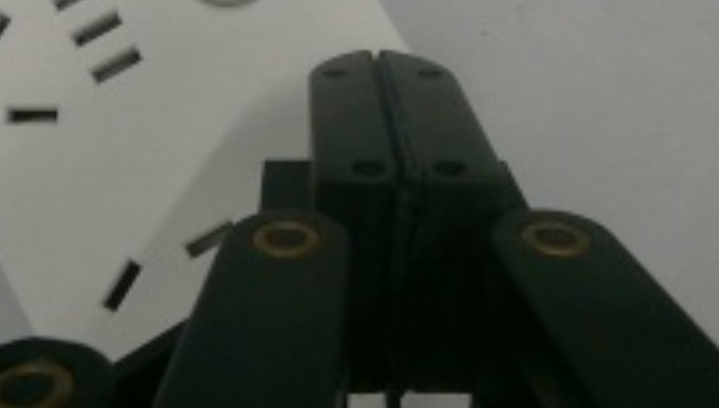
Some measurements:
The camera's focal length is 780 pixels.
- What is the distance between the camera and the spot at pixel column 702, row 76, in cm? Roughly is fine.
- approx. 15 centimeters
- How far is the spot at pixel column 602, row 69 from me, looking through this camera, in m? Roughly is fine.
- approx. 0.15 meters
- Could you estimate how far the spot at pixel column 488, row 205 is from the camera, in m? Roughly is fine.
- approx. 0.08 meters
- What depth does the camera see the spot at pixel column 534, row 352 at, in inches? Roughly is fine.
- approx. 3 inches
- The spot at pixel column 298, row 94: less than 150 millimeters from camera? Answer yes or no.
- yes
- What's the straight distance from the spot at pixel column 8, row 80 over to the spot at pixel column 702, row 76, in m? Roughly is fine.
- approx. 0.12 meters
